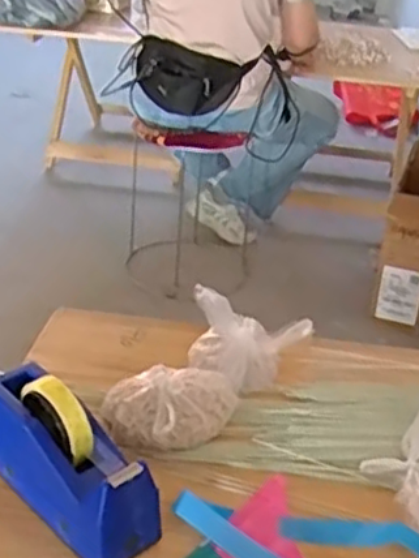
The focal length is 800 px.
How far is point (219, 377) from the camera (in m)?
0.854
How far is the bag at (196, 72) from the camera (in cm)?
193.0
